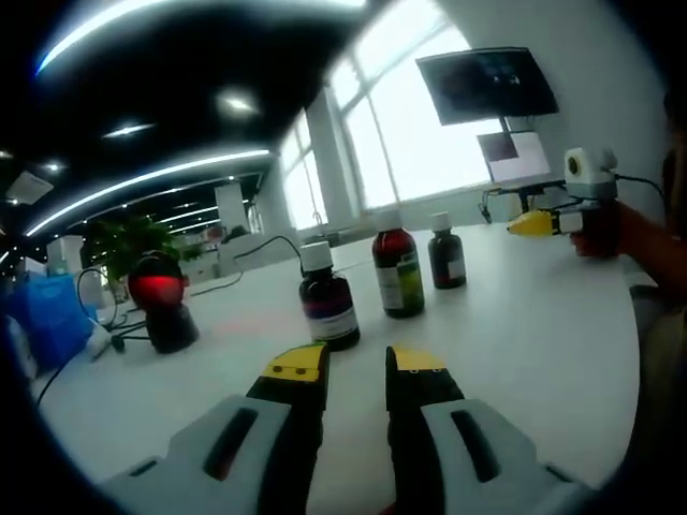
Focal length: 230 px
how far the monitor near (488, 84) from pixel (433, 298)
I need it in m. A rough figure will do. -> 1.06m.
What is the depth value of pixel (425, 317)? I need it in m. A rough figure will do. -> 0.24m.
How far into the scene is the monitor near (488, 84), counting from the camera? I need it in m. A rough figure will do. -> 0.68m.
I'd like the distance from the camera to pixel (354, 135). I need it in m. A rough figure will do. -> 2.15m.
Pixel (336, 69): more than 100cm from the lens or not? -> Yes.
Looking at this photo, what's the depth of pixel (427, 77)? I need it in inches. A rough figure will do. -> 31in.
